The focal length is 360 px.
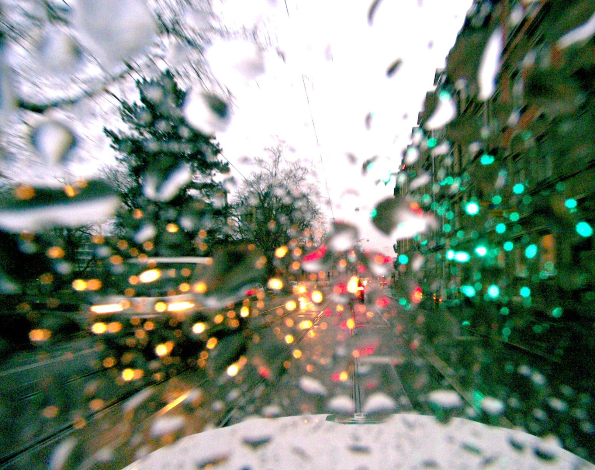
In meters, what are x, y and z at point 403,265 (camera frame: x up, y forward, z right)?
(-3.72, 42.35, 13.14)

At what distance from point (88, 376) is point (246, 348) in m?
3.04

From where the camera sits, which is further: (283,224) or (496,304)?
(283,224)

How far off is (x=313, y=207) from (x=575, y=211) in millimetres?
27915

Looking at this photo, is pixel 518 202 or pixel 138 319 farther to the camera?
pixel 518 202

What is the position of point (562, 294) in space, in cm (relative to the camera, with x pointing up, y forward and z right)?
(-182, 1015, 845)

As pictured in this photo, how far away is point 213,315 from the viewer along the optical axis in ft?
29.2

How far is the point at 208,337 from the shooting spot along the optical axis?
8414 millimetres

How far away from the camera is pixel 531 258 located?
35.4ft

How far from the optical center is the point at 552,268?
10.6m

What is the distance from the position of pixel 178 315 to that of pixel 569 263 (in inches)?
436

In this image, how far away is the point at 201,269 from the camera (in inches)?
363

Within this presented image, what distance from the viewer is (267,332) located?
10330mm

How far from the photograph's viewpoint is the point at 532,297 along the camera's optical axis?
1187 cm

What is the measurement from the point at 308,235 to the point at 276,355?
149ft

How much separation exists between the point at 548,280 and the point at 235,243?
79.9 feet

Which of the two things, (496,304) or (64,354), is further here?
(496,304)

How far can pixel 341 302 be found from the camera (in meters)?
23.3

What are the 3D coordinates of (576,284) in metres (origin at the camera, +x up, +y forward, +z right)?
(-1.44, 9.66, 8.48)

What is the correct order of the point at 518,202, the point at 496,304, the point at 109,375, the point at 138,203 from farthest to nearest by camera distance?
1. the point at 138,203
2. the point at 496,304
3. the point at 518,202
4. the point at 109,375

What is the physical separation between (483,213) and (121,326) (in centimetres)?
1075

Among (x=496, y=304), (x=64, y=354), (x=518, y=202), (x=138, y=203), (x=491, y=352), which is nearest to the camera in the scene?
(x=491, y=352)

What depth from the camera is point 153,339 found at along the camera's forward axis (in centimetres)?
773
